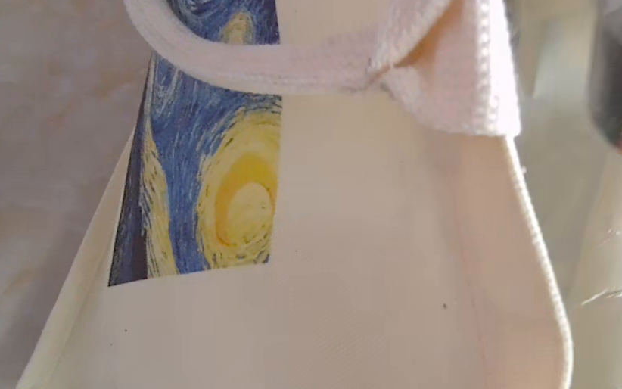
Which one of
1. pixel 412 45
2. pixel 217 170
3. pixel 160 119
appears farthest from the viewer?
pixel 160 119

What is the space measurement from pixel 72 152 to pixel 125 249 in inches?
6.05

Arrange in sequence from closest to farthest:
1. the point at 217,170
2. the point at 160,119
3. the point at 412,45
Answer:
the point at 412,45 → the point at 217,170 → the point at 160,119

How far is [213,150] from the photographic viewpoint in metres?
0.186

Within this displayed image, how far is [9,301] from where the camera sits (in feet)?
1.148

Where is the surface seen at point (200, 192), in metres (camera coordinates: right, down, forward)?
(-0.034, 0.000, 0.191)

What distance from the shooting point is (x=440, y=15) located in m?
0.076

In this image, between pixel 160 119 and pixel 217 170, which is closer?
pixel 217 170

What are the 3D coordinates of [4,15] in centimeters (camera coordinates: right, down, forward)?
(-18.6, -10.7, 40.6)

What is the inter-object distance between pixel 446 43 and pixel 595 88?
83mm

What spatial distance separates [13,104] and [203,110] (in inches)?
9.47

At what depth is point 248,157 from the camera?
168 millimetres

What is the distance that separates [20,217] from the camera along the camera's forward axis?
14.36 inches

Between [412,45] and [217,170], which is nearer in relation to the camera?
[412,45]

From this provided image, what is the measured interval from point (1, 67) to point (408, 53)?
0.373m

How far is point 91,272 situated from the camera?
32.9 centimetres

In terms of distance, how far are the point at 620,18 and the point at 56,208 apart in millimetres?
343

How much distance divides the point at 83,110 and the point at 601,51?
0.343 meters

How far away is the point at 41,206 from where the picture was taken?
0.368 m

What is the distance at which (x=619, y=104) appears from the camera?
0.124m

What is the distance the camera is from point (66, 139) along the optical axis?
0.381m

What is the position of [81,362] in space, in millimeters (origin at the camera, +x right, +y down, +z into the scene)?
(-108, 80, 297)
